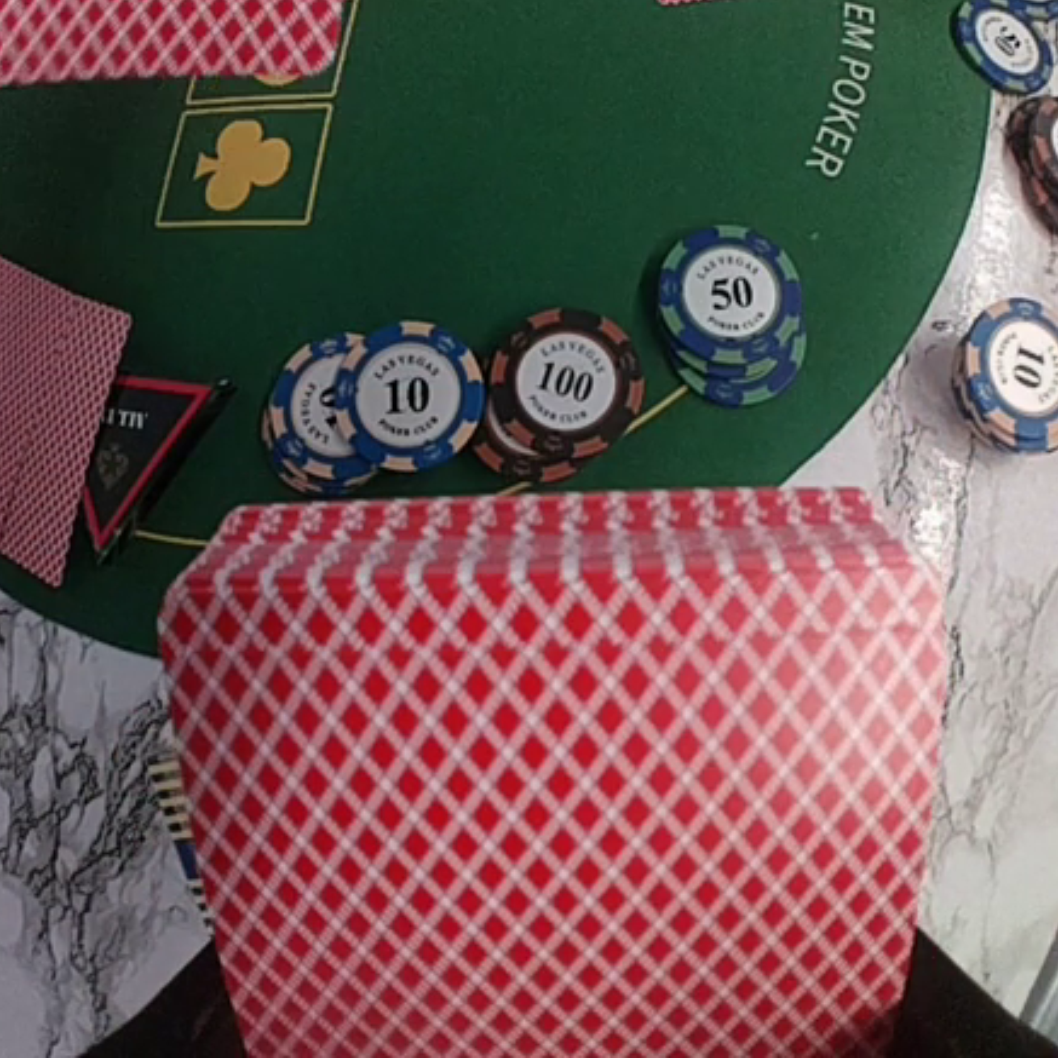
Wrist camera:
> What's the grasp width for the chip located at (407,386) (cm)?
4.1 cm
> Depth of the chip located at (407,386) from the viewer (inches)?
8.3 in
